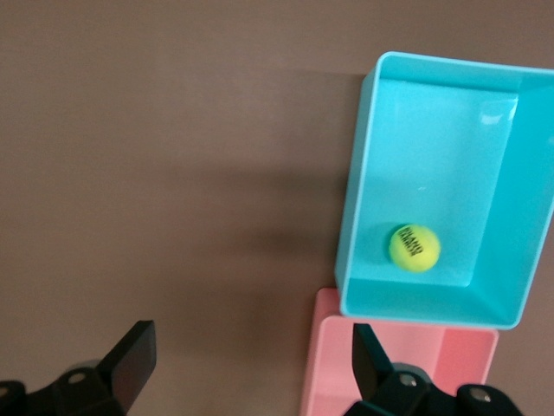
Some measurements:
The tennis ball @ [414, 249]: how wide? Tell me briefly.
Something like 6.4 cm.

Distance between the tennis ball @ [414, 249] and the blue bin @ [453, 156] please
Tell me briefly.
roughly 15.2 cm

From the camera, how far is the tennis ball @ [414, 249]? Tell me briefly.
Approximately 45.1 cm.

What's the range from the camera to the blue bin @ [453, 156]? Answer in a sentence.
Its depth is about 48.4 cm.

